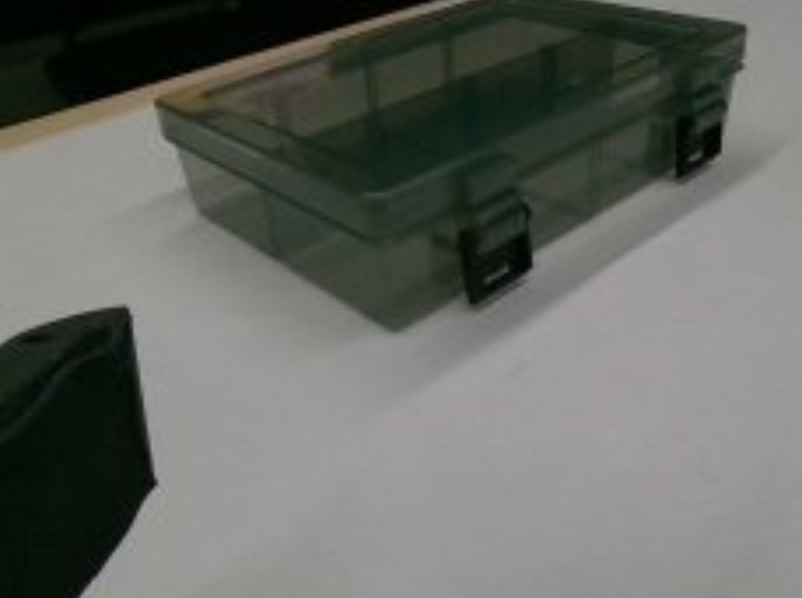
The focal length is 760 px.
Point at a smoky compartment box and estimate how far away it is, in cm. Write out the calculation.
Pixel: (397, 134)
Endpoints: (229, 228), (741, 69)
Apparent span = √((741 − 229)² + (228 − 69)²) = 536 px
Real span ≈ 21.4 cm
Distance from the camera = focal length × real span / apparent span = 760 × 21.4 / 536 = 30.3 cm
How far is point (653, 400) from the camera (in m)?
0.206
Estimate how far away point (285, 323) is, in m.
0.244
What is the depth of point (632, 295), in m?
0.246
